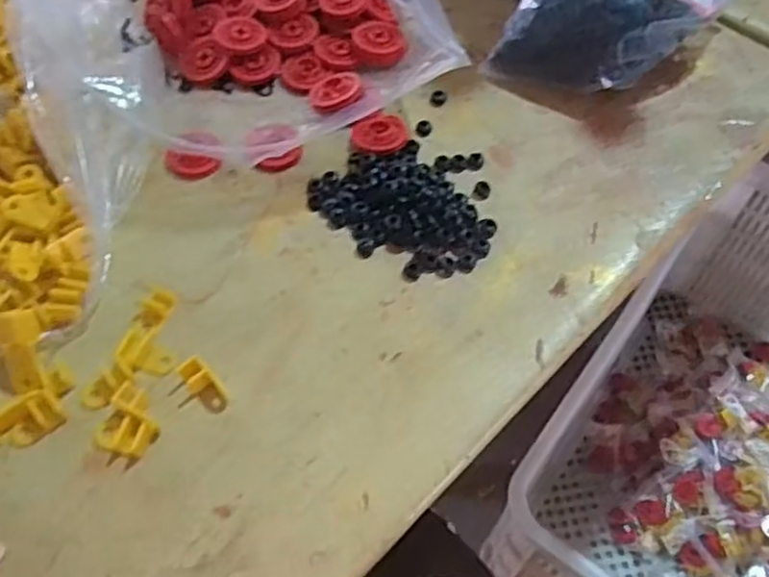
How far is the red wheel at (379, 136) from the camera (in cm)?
42.6
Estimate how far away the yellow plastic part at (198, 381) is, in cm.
34.2
